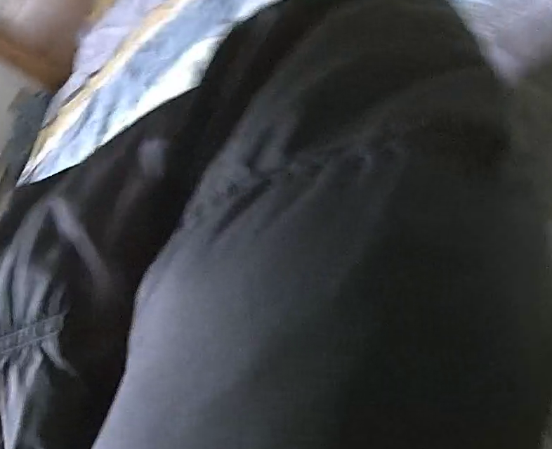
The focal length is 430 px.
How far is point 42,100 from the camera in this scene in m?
1.555

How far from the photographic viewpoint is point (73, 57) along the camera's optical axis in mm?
1577

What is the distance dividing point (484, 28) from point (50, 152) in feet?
4.241

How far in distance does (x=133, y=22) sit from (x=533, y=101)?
1266 millimetres

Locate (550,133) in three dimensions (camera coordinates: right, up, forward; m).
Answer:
(0.160, 0.056, 0.211)

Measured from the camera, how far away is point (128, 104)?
32.50 inches

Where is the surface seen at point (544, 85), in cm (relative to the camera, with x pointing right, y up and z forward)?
(16.9, 9.1, 22.3)

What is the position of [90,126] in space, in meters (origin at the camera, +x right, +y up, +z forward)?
(-0.457, 0.255, 0.991)

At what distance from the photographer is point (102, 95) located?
3.480 feet

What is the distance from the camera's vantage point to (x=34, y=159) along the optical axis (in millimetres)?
1348

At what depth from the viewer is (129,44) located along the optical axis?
1.156m

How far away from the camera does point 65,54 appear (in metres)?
1.562

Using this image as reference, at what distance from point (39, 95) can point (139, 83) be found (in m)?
1.044

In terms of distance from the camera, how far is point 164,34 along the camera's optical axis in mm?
916

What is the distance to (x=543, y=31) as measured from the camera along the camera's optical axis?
238 millimetres
